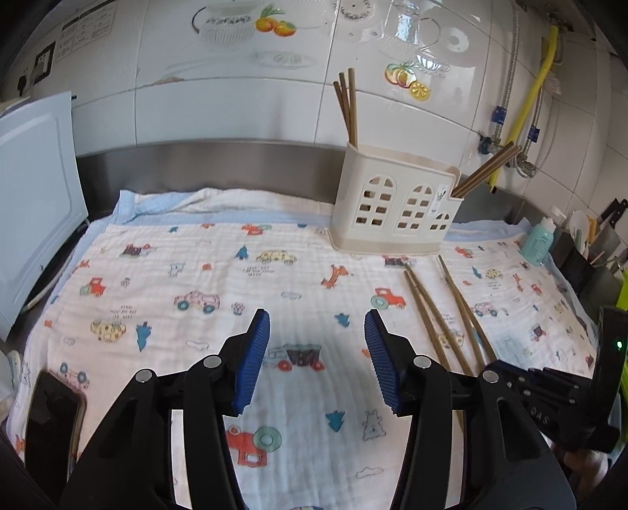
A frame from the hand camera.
Please compare pixel <164, 295> and the holder located at <393, 212> and say which is nearer to the camera.
=> Pixel <164, 295>
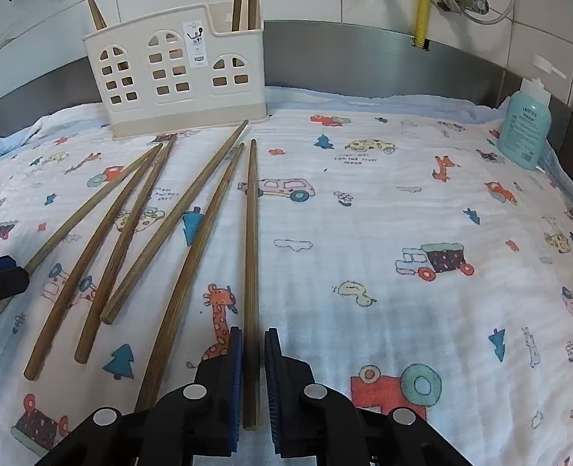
Please compare the holder located at <175, 80> and pixel <218, 290> and say which is nearer to the camera.
=> Pixel <218, 290>
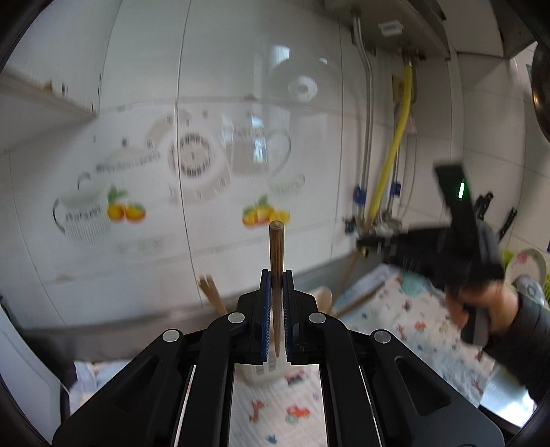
Please compare pixel <243, 135> and pixel <379, 270> and say which is nearer to the camera.
=> Pixel <243, 135>
